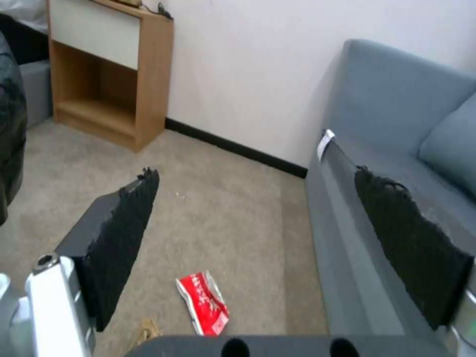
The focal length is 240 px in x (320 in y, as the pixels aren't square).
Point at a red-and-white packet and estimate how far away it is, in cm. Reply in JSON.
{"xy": [197, 288], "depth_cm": 62.8}
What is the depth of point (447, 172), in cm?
88.7
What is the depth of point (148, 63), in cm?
104.4
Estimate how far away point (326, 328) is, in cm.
66.3
